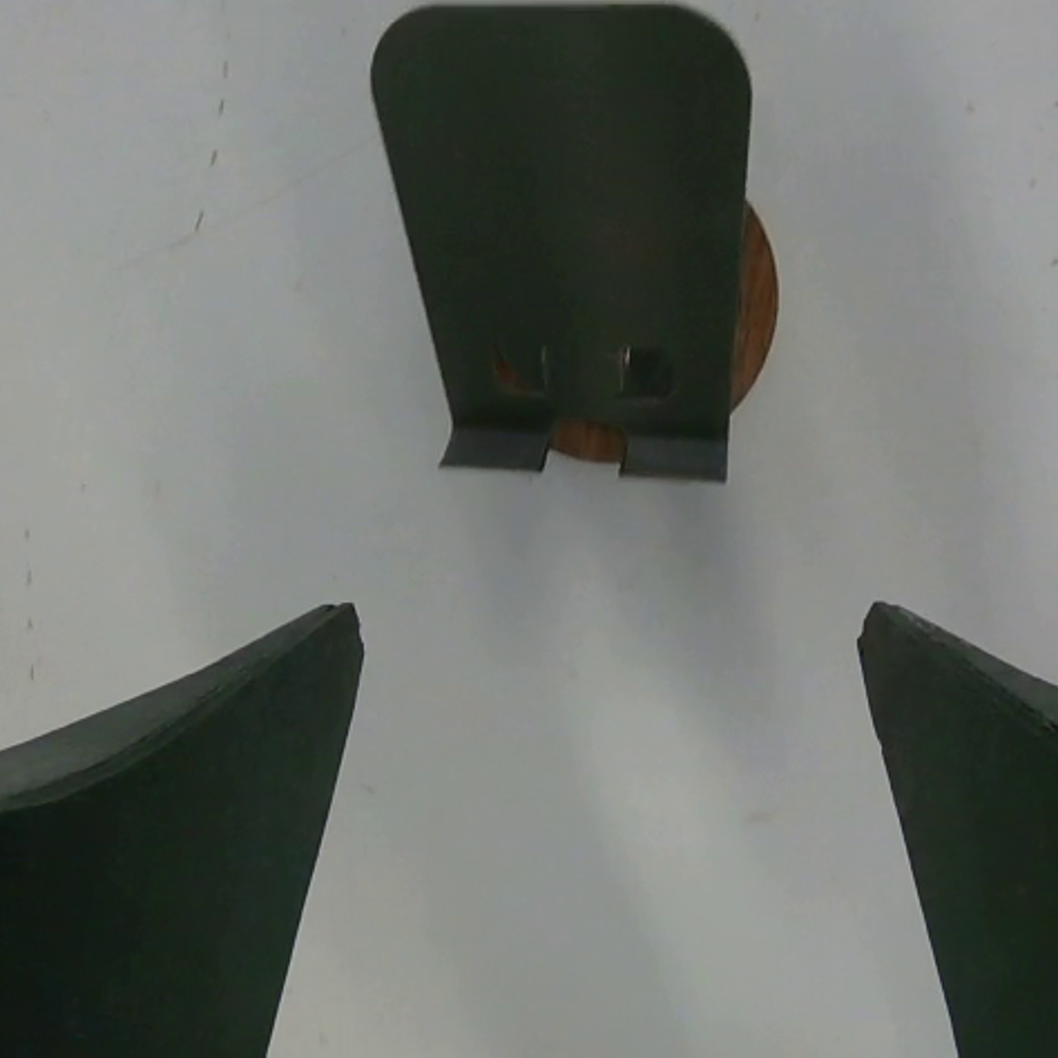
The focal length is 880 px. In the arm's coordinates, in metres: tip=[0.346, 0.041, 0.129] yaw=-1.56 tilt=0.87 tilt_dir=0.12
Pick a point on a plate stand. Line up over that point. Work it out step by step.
Plate stand: at (561, 233)
Going straight down, the gripper lands at: (660, 574)
Offset right in the picture ≈ -0.010 m
Offset up in the picture ≈ 0.072 m
Picture right, in the arm's axes = (cos(yaw), sin(yaw)) = (cos(-1.56), sin(-1.56)) = (0.011, -1.000)
Picture up, in the arm's axes = (-sin(yaw), cos(yaw)) = (1.000, 0.011)
Move = offset right * picture right + offset up * picture up = -0.010 * (0.011, -1.000) + 0.072 * (1.000, 0.011) = (0.072, 0.011) m
Goal = tip + move = (0.346, 0.041) + (0.072, 0.011) = (0.418, 0.052) m
Distance to move = sqrt(0.072^2 + 0.011^2) = 0.073 m
Lined up before moving (within 0.02 m)? 0.073 >= 0.02, so no
